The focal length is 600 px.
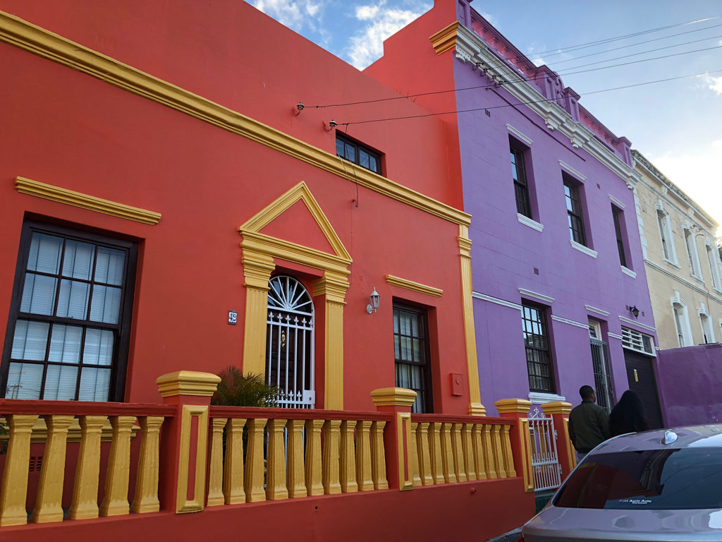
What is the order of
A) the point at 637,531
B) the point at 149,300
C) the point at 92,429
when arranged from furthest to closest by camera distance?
the point at 149,300, the point at 92,429, the point at 637,531

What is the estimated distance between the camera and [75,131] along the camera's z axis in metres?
6.38

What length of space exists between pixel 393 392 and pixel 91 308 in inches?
129

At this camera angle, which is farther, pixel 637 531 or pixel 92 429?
pixel 92 429

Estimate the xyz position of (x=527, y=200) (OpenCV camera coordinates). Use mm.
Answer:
(3695, -1554, 13211)

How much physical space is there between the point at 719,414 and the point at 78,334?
48.8 ft

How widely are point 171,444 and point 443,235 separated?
696cm

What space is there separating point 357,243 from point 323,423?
12.9 ft

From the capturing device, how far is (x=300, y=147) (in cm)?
852

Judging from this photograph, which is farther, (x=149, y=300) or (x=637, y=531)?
(x=149, y=300)

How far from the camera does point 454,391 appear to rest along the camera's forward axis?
955 cm

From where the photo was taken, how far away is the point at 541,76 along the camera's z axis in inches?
567

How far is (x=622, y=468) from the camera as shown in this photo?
3.83m

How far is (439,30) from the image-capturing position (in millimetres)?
12141

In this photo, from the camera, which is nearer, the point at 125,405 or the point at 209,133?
the point at 125,405

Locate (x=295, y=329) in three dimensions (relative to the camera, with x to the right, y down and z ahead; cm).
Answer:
(-89, 80, 806)

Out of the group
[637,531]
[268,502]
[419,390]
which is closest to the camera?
[637,531]

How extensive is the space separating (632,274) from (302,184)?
449 inches

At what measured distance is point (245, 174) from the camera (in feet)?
25.7

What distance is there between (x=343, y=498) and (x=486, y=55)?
399 inches

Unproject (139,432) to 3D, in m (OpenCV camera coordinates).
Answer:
(-2.18, 1.58, 5.86)

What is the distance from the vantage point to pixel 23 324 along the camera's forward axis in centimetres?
579

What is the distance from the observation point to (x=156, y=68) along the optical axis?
7.38 m
